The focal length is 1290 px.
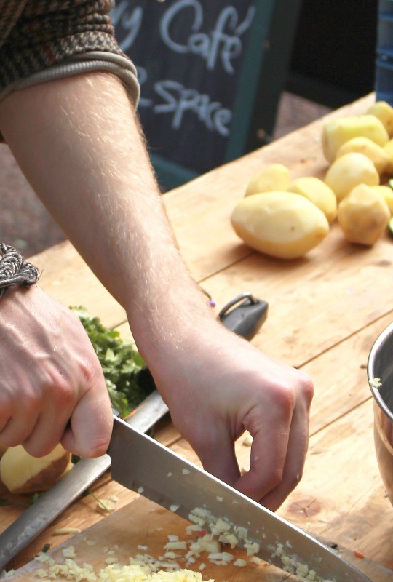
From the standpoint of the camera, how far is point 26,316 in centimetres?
143

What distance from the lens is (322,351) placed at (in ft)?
6.48

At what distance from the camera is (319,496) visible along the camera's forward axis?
5.50ft

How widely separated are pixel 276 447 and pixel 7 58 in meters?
0.71

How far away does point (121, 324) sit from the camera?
2.01 metres

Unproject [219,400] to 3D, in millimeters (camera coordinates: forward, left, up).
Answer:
(1576, -27, -133)

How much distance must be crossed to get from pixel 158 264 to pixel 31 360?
367 millimetres

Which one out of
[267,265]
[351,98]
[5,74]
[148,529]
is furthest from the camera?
[351,98]

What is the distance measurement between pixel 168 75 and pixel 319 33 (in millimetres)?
526

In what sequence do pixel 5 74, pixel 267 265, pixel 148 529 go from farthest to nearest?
1. pixel 267 265
2. pixel 5 74
3. pixel 148 529

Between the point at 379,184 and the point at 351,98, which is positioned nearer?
the point at 379,184

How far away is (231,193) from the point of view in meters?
2.41

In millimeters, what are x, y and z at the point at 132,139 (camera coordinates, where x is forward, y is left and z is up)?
(1856, 93, 219)

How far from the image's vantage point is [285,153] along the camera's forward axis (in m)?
2.54

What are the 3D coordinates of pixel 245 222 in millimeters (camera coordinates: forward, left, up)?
(2183, -82, 116)

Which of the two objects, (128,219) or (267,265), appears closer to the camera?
(128,219)

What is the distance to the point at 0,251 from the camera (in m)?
1.50

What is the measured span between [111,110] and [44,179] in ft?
0.46

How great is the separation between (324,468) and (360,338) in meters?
0.34

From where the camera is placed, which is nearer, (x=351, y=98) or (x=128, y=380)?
(x=128, y=380)

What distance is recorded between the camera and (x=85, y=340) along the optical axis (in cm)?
146

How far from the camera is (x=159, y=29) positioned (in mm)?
3655

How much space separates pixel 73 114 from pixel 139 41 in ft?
6.45
